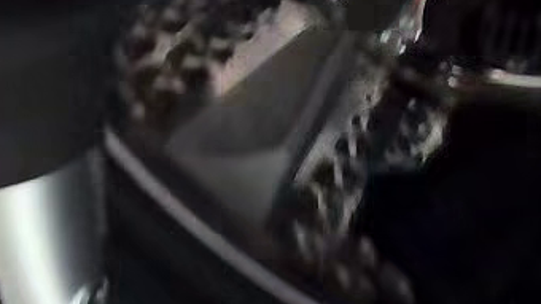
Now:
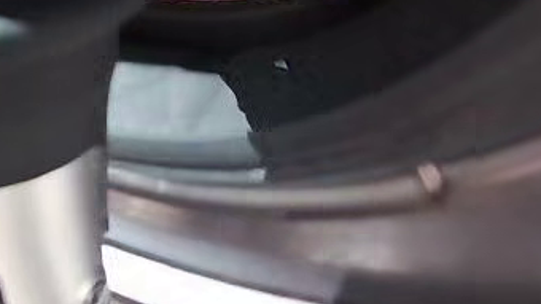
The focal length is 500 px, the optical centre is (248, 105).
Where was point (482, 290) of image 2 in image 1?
out of view
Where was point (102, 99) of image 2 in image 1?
on the gripper
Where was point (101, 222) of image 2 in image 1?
on the gripper
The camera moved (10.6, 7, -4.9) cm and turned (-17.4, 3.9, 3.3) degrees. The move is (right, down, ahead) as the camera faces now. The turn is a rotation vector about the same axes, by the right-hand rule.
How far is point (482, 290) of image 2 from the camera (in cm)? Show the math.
Match in image 1: out of view, so can't triangulate
Estimated depth ≈ 12.1 cm
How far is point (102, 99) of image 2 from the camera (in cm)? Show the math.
Match in image 1: it moves with the camera, so can't triangulate
Estimated depth ≈ 7.2 cm
